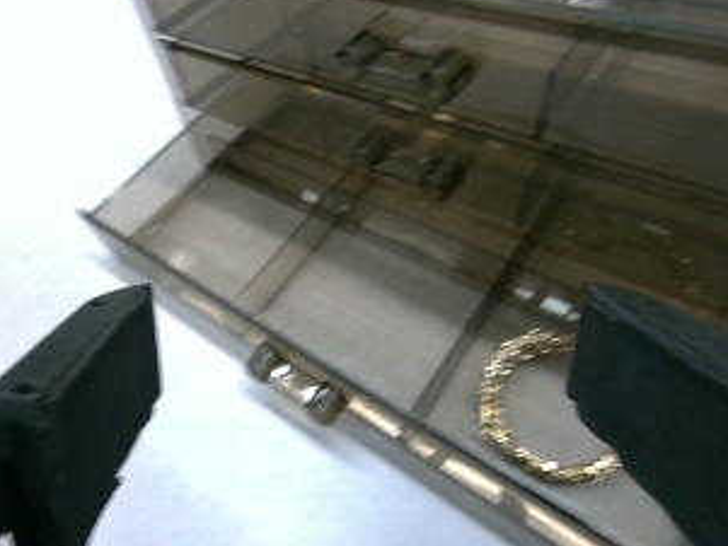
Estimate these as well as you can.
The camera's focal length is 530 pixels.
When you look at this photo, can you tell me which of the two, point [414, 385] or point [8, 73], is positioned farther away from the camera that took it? point [8, 73]
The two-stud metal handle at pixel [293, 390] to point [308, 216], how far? about 8.5 centimeters
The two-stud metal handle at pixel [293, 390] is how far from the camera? about 16.1 centimeters
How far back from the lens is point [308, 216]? about 22.1 centimeters
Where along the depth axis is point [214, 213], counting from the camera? about 23.1 centimeters
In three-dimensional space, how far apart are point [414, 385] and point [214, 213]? about 11.9 centimeters
